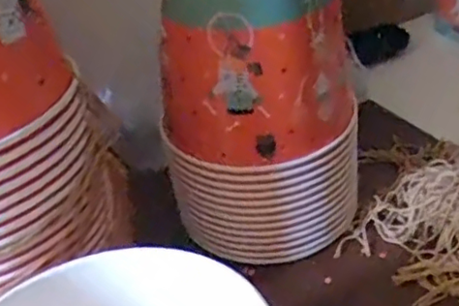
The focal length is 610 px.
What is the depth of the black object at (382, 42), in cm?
79.9
